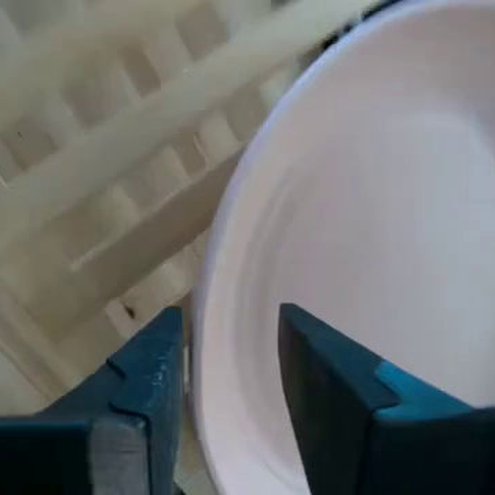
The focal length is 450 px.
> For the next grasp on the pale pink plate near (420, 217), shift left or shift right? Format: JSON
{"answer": "right"}
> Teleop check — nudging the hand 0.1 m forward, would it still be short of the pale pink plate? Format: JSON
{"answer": false}
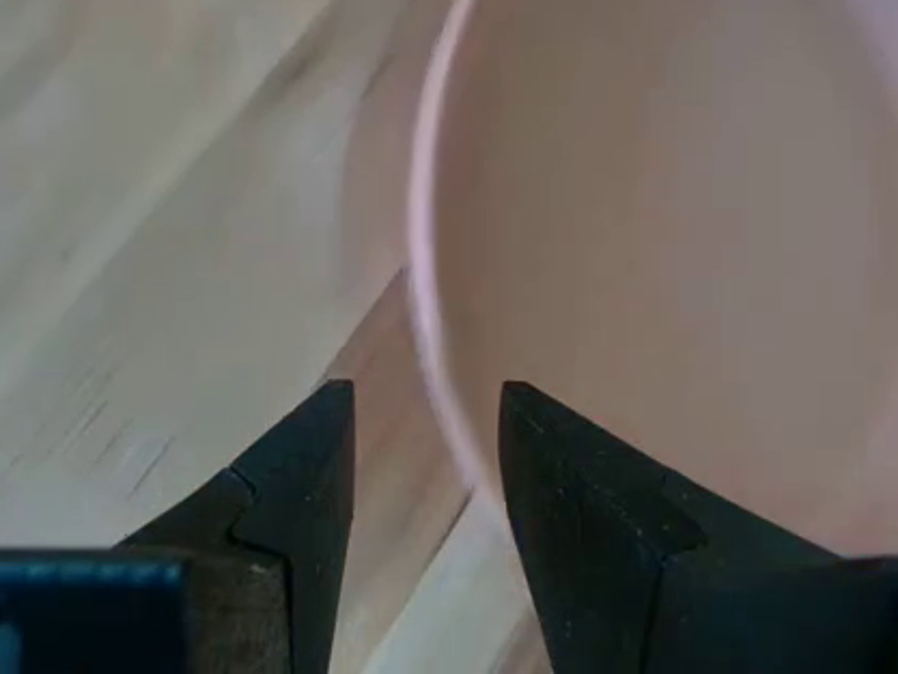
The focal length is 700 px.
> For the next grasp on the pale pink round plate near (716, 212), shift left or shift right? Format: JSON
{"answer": "right"}
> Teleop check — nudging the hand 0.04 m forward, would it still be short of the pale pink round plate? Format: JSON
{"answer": true}
